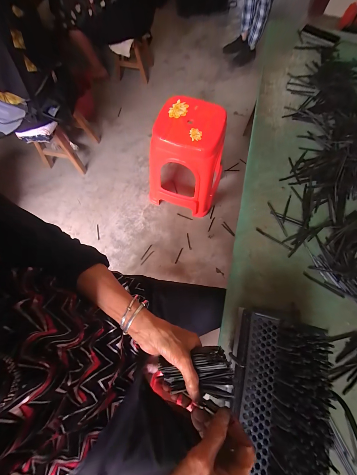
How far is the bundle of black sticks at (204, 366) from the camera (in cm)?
30.6
